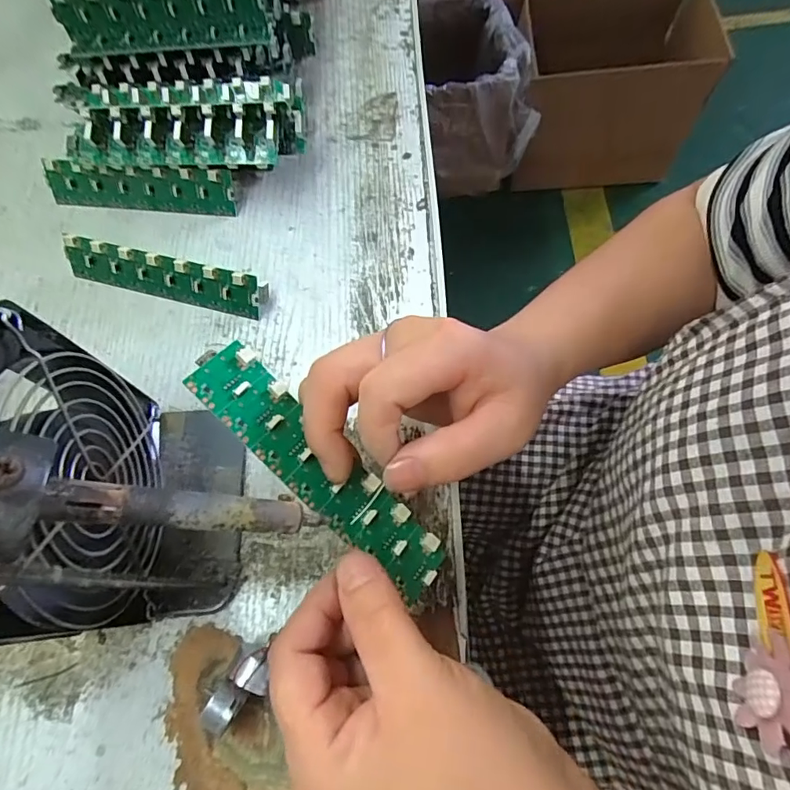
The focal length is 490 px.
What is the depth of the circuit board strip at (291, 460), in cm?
21.5
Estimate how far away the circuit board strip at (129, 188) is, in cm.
34.1
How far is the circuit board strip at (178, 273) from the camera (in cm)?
31.5
